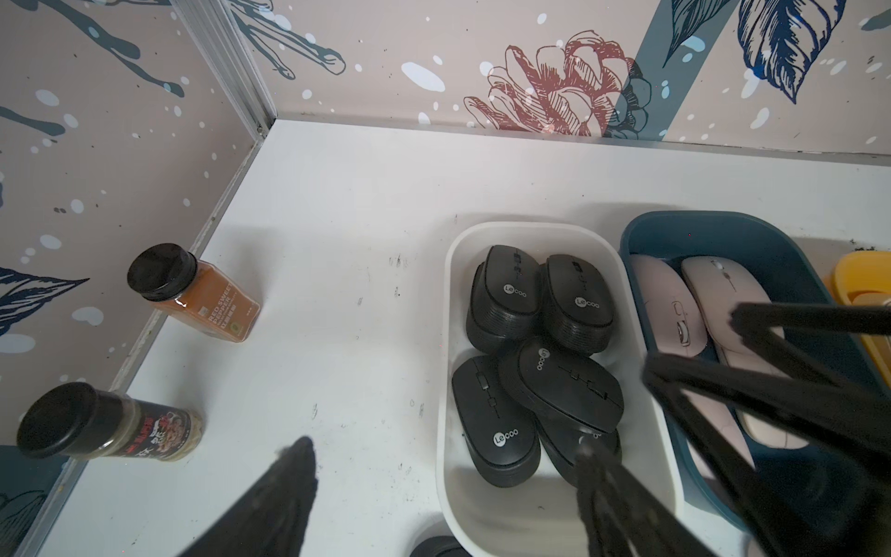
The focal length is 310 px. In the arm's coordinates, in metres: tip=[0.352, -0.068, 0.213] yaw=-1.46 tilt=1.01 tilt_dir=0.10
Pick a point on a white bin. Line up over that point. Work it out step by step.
White bin: pixel (518, 521)
Spot straight below the gripper: (440, 463)
Offset right in the picture: about 0.061 m
Offset up in the picture: about -0.036 m
Picture right, in the arm's axes = (cos(yaw), sin(yaw)) = (cos(-1.46), sin(-1.46)) = (0.111, -0.994)
Picture up, in the arm's axes = (-sin(yaw), cos(yaw)) = (0.994, 0.111)
Move = offset right * picture right + offset up * picture up = 0.061 * (0.111, -0.994) + (-0.036) * (0.994, 0.111) = (-0.029, -0.065) m
Target = tip + move = (0.352, -0.068) + (-0.029, -0.065) = (0.323, -0.133) m
Length of the move = sqrt((-0.029)^2 + (-0.065)^2) = 0.071 m
Lined up before moving (within 0.02 m)? 0.071 >= 0.02, so no
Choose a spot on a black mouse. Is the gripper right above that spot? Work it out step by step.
Black mouse: pixel (577, 306)
Spot straight below the gripper: (440, 463)
Offset right in the picture: about 0.113 m
Offset up in the picture: about 0.105 m
Picture right, in the arm's axes = (cos(yaw), sin(yaw)) = (cos(-1.46), sin(-1.46)) = (0.111, -0.994)
Picture up, in the arm's axes = (-sin(yaw), cos(yaw)) = (0.994, 0.111)
Move = offset right * picture right + offset up * picture up = 0.113 * (0.111, -0.994) + 0.105 * (0.994, 0.111) = (0.117, -0.101) m
Target = tip + move = (0.352, -0.068) + (0.117, -0.101) = (0.469, -0.169) m
Length of the move = sqrt(0.117^2 + (-0.101)^2) = 0.155 m
Lined up (within 0.02 m)? 0.155 >= 0.02, so no
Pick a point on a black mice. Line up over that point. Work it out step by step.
Black mice: pixel (499, 424)
Spot straight below the gripper: (440, 463)
Offset right in the picture: about 0.047 m
Offset up in the picture: about 0.026 m
Picture right, in the arm's axes = (cos(yaw), sin(yaw)) = (cos(-1.46), sin(-1.46)) = (0.111, -0.994)
Picture up, in the arm's axes = (-sin(yaw), cos(yaw)) = (0.994, 0.111)
Move = offset right * picture right + offset up * picture up = 0.047 * (0.111, -0.994) + 0.026 * (0.994, 0.111) = (0.031, -0.044) m
Target = tip + move = (0.352, -0.068) + (0.031, -0.044) = (0.383, -0.112) m
Length of the move = sqrt(0.031^2 + (-0.044)^2) = 0.054 m
Lined up before moving (within 0.02 m)? 0.054 >= 0.02, so no
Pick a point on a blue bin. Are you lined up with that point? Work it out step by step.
Blue bin: pixel (812, 476)
Spot straight below the gripper: (440, 463)
Offset right in the picture: about 0.304 m
Offset up in the picture: about -0.010 m
Picture right, in the arm's axes = (cos(yaw), sin(yaw)) = (cos(-1.46), sin(-1.46)) = (0.111, -0.994)
Picture up, in the arm's axes = (-sin(yaw), cos(yaw)) = (0.994, 0.111)
Move = offset right * picture right + offset up * picture up = 0.304 * (0.111, -0.994) + (-0.010) * (0.994, 0.111) = (0.024, -0.303) m
Target = tip + move = (0.352, -0.068) + (0.024, -0.303) = (0.376, -0.371) m
Length of the move = sqrt(0.024^2 + (-0.303)^2) = 0.304 m
Lined up (within 0.02 m)? 0.304 >= 0.02, so no
